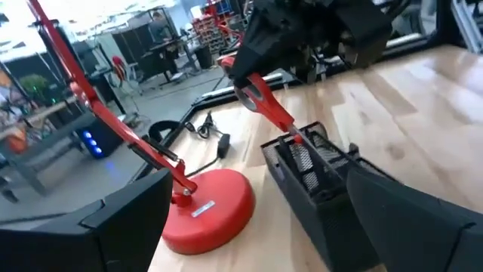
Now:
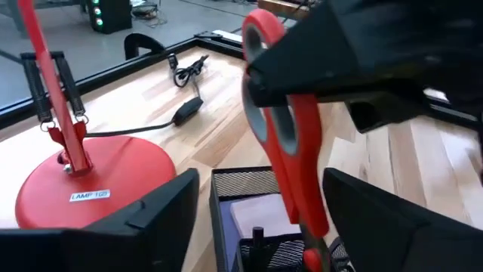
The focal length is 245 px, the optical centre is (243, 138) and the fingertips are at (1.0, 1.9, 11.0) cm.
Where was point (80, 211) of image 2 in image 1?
[204, 218]
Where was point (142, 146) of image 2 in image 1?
[212, 173]
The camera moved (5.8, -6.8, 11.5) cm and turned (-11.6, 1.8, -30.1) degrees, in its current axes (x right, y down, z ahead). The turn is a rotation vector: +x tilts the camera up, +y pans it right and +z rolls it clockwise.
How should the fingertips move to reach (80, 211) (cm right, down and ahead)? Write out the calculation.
In image 1: (204, 218)
Lens distortion: small
Corrected for the turn = (204, 218) rotated by (11.6, -1.8, 30.1) degrees = (176, 137)
Parallax in x = 176 − 80 = 96 px
Pixels from centre = 176 − 243 = -67 px
Depth = (focal length × move right − pixels from centre × move ahead) ÷ parallax = (245 × 5.8 − (-67) × 11.5) ÷ 96 = (1421 − (-770.5)) ÷ 96 = 2191.5 ÷ 96 = 22.8 cm
Right of the camera ≈ -15.3 cm
Down from the camera ≈ 6.9 cm
From the fingertips = (right, down, depth) − fingertips = (-15.3, 6.9, 22.8) − (1.0, 1.9, 11.0) = (-16.3, 5.0, 11.8) cm
If I closed now, would that point be between the fingertips? no
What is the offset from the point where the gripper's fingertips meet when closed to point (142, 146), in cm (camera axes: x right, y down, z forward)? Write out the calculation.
In image 1: (212, 173)
Lens distortion: small
Corrected for the turn = (212, 173) rotated by (11.6, -1.8, 30.1) degrees = (204, 103)
Parallax in x = 204 − 142 = 62 px
Pixels from centre = 204 − 243 = -39 px
Depth = (focal length × move right − pixels from centre × move ahead) ÷ parallax = (245 × 5.8 − (-39) × 11.5) ÷ 62 = (1421 − (-448.5)) ÷ 62 = 1869.5 ÷ 62 = 30.2 cm
Right of the camera = (x − centre x) × depth ÷ focal length = (142 − 243) × 30.2 ÷ 245 = -12.4 cm
Down from the camera = (y − centre y) × depth ÷ focal length = (146 − 138) × 30.2 ÷ 245 = 1.0 cm
From the fingertips = (right, down, depth) − fingertips = (-12.4, 1.0, 30.2) − (1.0, 1.9, 11.0) = (-13.4, -0.9, 19.2) cm
If I closed now, would that point be between the fingertips? no
